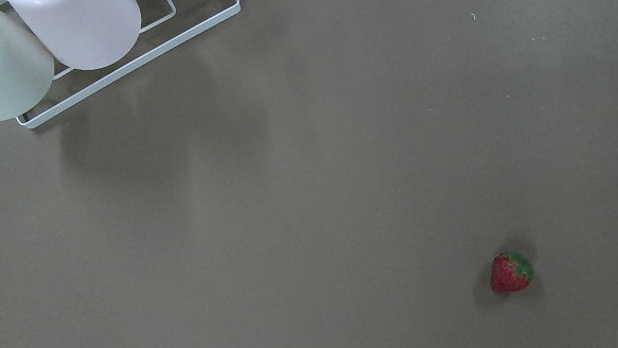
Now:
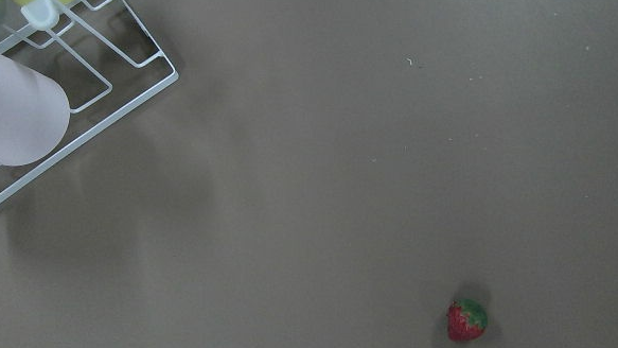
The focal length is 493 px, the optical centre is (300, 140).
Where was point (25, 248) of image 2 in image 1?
[78, 162]
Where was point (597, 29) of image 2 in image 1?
out of view
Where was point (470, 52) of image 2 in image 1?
[534, 12]
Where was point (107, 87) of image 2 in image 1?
[171, 11]
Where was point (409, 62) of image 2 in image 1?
[473, 16]
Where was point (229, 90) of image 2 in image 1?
[290, 27]
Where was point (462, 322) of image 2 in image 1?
[509, 271]
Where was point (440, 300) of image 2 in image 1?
[485, 251]
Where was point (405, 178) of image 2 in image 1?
[459, 130]
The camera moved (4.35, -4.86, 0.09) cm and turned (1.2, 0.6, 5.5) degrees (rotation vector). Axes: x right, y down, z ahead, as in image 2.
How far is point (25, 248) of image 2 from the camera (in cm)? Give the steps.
Match in image 1: (78, 162)
Lens distortion: small
Without the rotation = (78, 162) rotated by (-1.2, -0.6, -5.5) degrees = (75, 194)
Shift in y = 194 - 248 = -54 px
Pixels from centre = 194 - 140 = 54 px
Depth = (focal length * move down - pixels from centre * move ahead) / shift = (493 * (-4.86) - 54 * 0.09) / (-54) = (-2395.98 - 4.86) / (-54) = -2400.84 / (-54) = 44.5 cm
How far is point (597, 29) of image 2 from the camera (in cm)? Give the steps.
Match in image 1: out of view, so can't triangulate
Depth by eye ≈ 48.7 cm
